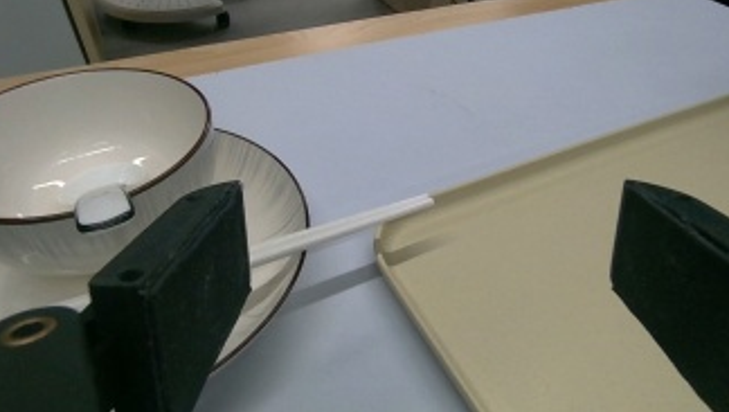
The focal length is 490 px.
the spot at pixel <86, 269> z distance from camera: 20.9 cm
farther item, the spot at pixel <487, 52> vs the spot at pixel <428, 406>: the spot at pixel <487, 52>
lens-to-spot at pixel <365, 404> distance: 20.9 cm
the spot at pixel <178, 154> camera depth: 26.2 cm
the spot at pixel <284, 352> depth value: 22.5 cm
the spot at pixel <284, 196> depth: 26.5 cm
